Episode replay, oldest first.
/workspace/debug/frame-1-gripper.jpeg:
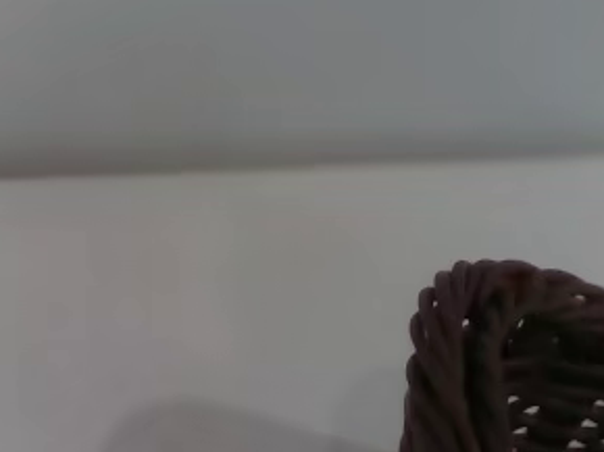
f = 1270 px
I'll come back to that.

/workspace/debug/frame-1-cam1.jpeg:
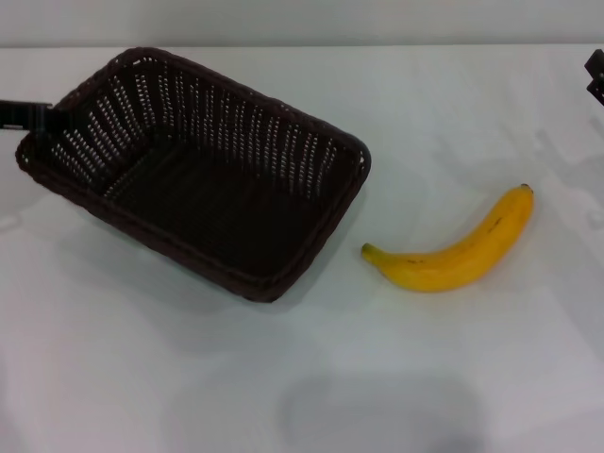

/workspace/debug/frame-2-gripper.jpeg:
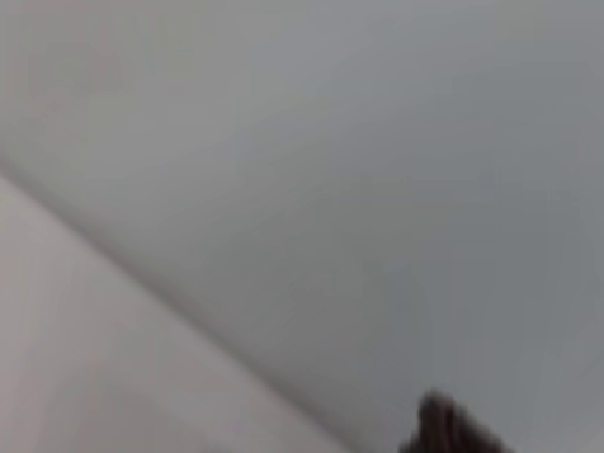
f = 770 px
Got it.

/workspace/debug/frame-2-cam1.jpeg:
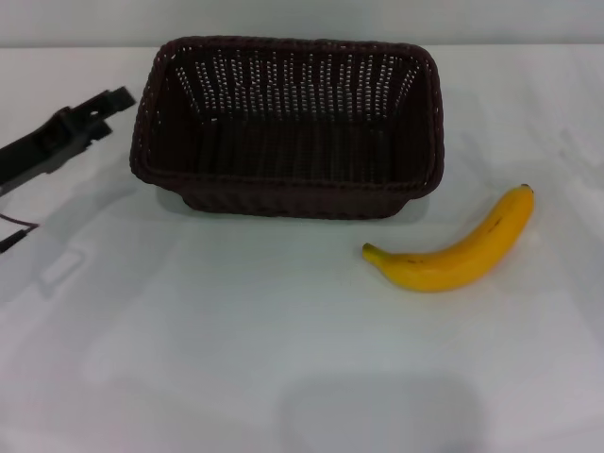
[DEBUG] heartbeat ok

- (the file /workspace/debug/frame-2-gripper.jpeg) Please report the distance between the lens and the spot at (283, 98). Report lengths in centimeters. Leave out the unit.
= 36.8
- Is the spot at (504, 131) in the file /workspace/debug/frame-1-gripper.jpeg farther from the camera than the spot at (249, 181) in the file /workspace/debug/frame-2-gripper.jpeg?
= Yes
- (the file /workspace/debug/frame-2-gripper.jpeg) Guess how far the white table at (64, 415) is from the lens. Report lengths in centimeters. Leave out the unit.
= 31.0
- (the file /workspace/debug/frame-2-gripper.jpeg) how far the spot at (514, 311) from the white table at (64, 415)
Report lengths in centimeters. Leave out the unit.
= 26.3
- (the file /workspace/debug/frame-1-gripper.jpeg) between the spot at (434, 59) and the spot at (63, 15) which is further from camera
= spot at (434, 59)
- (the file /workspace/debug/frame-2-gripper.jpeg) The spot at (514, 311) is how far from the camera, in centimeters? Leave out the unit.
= 45.4
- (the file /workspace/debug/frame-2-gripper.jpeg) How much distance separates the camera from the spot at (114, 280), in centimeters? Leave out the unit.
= 39.3
